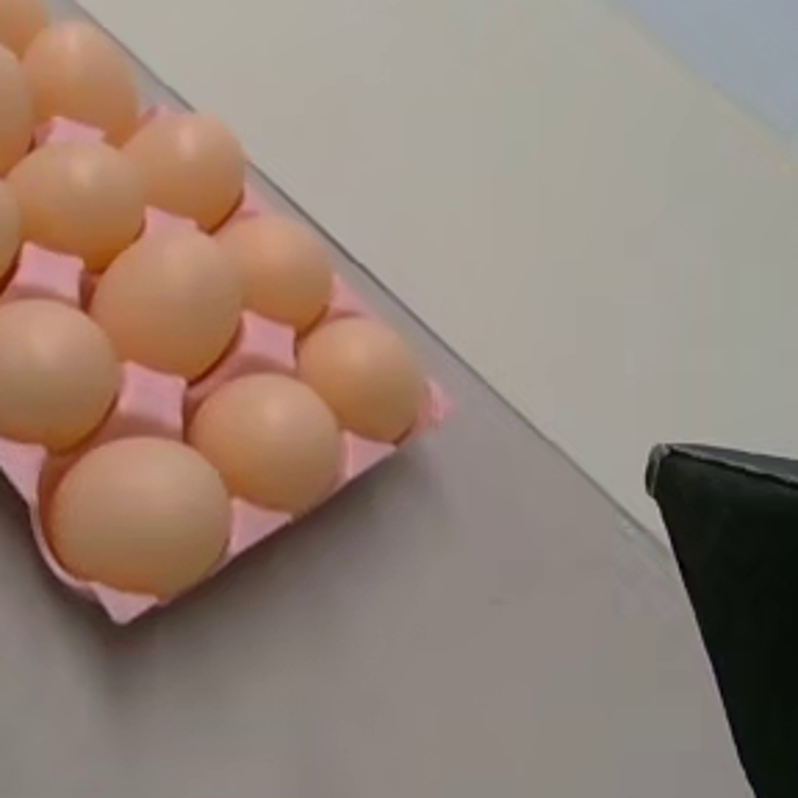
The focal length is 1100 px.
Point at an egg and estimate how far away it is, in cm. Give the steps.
Position in the image: (137, 519)
Edge pixels: (55, 487), (228, 539)
Size in pixels = √((228 - 55)² + (539 - 487)²) = 181 px
Actual size ≈ 4.2 cm
Depth = focal length · actual size / size in pixels = 1100 · 4.2 / 181 = 25.5 cm
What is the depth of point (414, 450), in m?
0.354
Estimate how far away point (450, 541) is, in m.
0.331
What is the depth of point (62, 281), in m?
0.297
